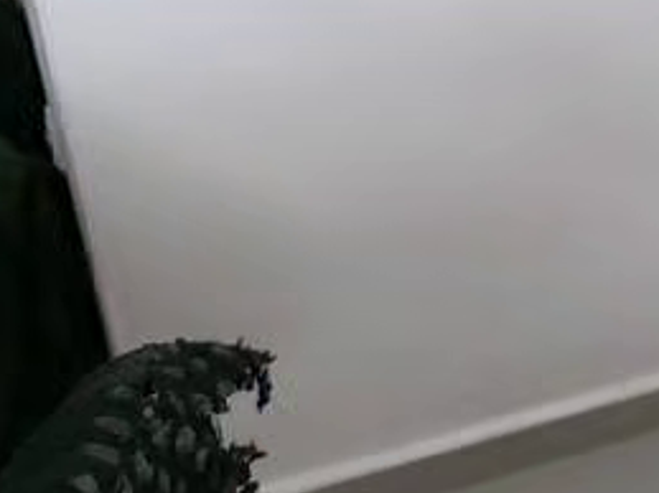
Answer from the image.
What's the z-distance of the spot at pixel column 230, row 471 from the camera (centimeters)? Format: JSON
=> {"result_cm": 9.4}
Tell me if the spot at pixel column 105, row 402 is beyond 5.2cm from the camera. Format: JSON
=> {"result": true}
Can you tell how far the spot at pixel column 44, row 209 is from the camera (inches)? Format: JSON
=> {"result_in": 42.6}
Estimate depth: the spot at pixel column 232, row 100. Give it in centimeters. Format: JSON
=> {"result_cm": 93.0}
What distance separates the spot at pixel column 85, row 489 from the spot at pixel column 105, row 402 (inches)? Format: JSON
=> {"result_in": 0.6}
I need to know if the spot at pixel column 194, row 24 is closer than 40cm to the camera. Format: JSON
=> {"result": false}
